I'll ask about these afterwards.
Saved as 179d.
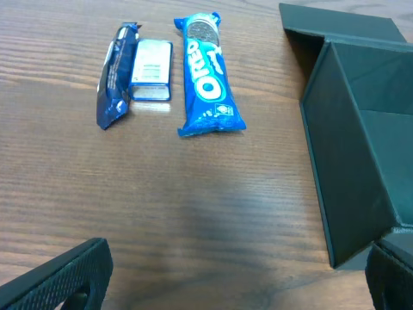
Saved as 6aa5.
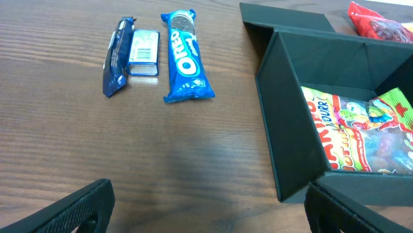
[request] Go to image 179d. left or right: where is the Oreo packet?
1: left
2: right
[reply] 1
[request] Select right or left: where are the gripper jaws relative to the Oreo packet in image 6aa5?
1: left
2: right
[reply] 2
